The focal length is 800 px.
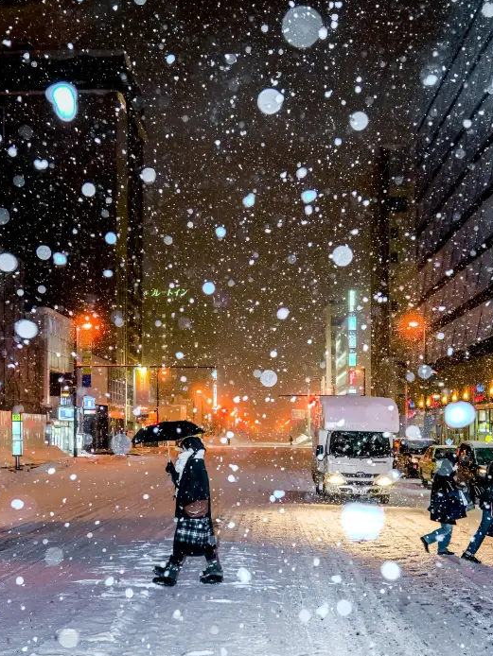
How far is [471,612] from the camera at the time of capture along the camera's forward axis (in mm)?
8490

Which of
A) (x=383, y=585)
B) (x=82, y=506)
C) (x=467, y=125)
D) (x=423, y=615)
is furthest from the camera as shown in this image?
(x=467, y=125)

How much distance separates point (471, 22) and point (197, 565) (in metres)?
58.7

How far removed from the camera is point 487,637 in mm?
7393

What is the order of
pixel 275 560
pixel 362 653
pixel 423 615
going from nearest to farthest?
pixel 362 653 < pixel 423 615 < pixel 275 560

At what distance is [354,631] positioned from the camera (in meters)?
7.61

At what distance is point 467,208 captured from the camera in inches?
2372

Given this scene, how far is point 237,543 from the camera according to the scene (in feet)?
44.4

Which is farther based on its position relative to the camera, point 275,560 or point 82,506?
point 82,506

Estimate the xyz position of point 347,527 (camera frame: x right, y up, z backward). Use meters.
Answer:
(2.06, -4.07, -16.48)

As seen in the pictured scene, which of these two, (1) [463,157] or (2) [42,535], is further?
(1) [463,157]

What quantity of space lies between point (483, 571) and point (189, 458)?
4.50 m

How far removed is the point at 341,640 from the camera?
7.33 meters

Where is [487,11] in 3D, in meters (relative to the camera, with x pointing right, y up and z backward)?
(16.46, 21.59, -54.67)

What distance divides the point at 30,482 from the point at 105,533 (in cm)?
1933

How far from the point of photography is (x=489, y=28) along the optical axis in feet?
178

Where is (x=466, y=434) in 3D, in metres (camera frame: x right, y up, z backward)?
(17.10, -8.28, -63.19)

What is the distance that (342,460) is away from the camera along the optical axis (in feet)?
75.0

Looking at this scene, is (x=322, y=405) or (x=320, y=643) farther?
(x=322, y=405)

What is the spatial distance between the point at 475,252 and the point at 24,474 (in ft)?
117

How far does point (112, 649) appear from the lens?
22.3 feet

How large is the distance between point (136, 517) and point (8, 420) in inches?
1620

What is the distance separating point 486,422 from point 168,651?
51.2m
